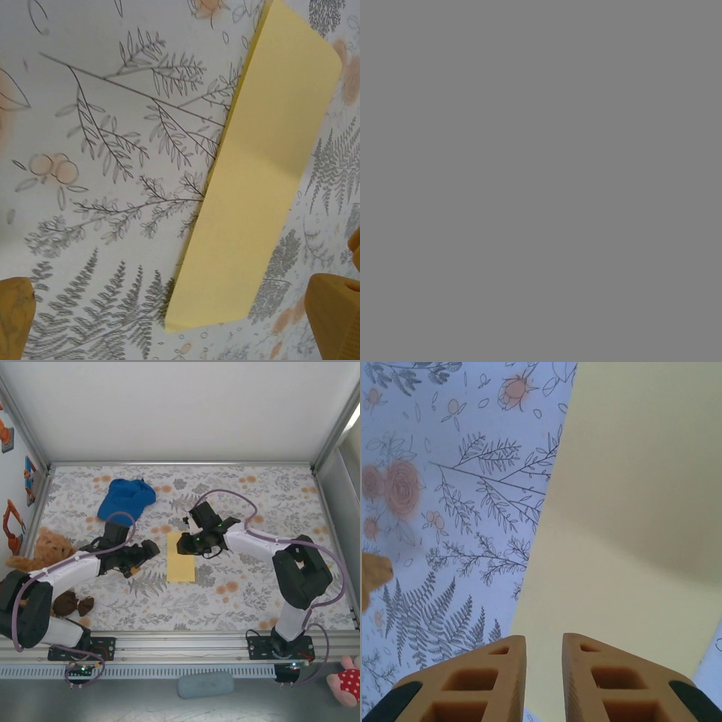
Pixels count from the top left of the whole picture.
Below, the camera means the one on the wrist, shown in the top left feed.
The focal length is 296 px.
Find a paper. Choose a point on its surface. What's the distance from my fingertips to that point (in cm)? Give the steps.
Where the fingertips would meet: pixel (169, 289), depth ≈ 9.3 cm
Paper: pixel (263, 172), depth ≈ 20.1 cm
Ahead = object depth - fingertip depth = 20.1 - 9.3 = 10.8 cm
Right of the fingertips ≈ 6.6 cm
Down from the fingertips ≈ -4.0 cm
Total distance = sqrt(ahead^2 + right^2 + down^2) = sqrt(10.8^2 + 6.6^2 + (-4.0)^2) = 13.3 cm
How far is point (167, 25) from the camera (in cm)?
12.5
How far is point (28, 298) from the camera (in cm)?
9.1
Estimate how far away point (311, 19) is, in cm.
18.8
